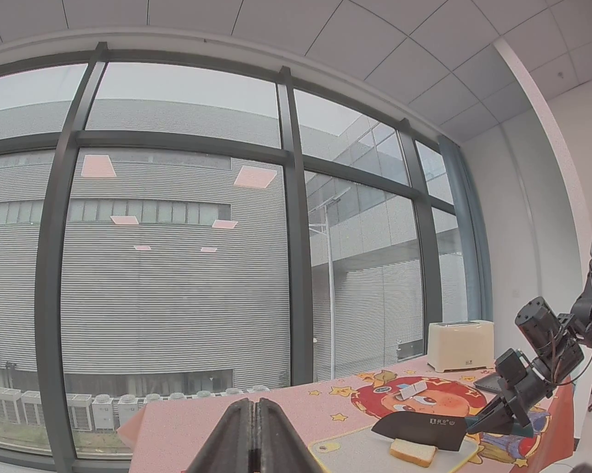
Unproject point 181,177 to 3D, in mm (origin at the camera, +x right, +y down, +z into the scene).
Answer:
(-682, -389, 1373)

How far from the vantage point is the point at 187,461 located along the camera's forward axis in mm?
244

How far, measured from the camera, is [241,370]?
1252 mm

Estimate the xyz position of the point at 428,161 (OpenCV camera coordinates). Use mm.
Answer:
(1601, -926, 2774)

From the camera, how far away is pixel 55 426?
0.562m

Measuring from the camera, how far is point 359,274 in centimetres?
178.0

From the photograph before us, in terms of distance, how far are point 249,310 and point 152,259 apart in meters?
0.648

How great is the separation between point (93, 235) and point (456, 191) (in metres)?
3.366

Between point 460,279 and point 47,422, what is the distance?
3747 millimetres

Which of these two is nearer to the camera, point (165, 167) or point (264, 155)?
point (165, 167)

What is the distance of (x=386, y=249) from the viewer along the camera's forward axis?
1.999m

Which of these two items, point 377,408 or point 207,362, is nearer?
point 377,408

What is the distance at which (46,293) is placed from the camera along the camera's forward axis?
2.472 feet

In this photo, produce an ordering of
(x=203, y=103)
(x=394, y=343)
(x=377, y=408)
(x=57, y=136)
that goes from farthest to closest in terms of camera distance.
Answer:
(x=394, y=343)
(x=203, y=103)
(x=57, y=136)
(x=377, y=408)

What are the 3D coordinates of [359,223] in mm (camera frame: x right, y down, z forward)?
(493, -108, 1913)

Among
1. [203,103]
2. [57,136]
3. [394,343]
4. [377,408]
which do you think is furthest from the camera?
[394,343]

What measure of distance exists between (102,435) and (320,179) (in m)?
2.247

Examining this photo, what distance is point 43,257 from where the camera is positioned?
0.776 m

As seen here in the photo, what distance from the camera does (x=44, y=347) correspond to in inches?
26.21

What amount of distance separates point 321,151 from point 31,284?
2.196 meters

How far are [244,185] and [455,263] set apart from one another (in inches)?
95.69

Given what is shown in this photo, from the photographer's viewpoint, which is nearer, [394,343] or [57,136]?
[57,136]

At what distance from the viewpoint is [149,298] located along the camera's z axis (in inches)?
44.00
